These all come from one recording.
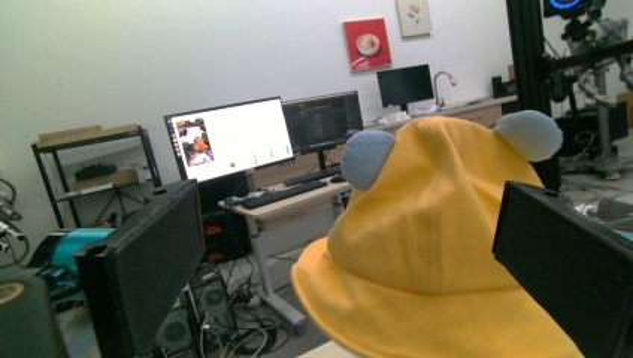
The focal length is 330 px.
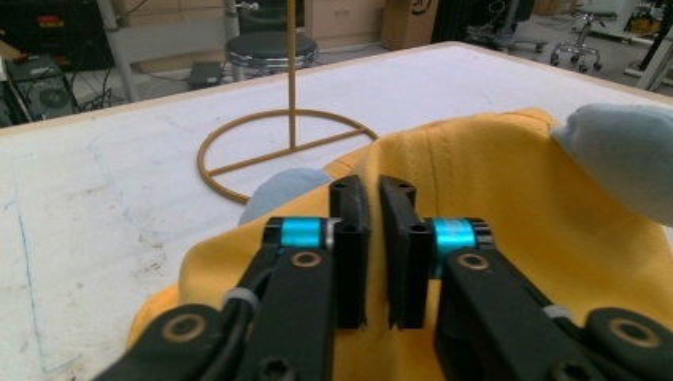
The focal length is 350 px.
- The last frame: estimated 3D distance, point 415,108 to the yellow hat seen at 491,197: 0.26 meters.
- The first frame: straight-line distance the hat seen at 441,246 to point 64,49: 3.32 meters.
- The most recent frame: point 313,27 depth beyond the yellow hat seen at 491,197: 2.59 meters.
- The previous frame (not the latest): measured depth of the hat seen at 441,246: 0.17 meters.
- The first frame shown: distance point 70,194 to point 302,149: 1.88 meters.
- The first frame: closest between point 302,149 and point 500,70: Point 302,149.
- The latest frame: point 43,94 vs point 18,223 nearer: Point 18,223.
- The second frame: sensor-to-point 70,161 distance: 0.27 meters.
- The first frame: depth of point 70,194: 2.44 meters.
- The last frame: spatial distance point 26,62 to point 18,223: 1.59 meters.
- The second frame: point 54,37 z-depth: 2.06 meters.
